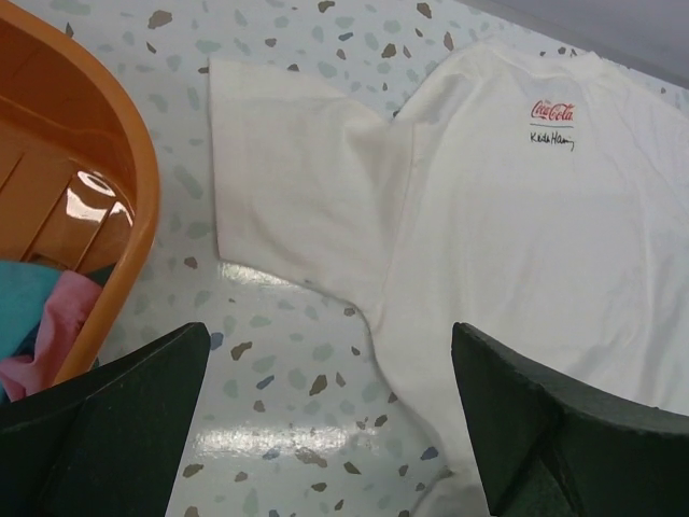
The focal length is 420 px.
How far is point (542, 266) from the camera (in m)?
0.456
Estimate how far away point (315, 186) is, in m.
0.376
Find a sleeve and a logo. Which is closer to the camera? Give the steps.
Sleeve: pixel (312, 167), depth ≈ 37.7 cm
Logo: pixel (551, 112), depth ≈ 48.3 cm
Compare the depths: 37.7 < 48.3
Closer to the camera: sleeve
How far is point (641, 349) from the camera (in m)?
0.496
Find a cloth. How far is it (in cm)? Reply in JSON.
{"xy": [518, 205], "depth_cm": 45.3}
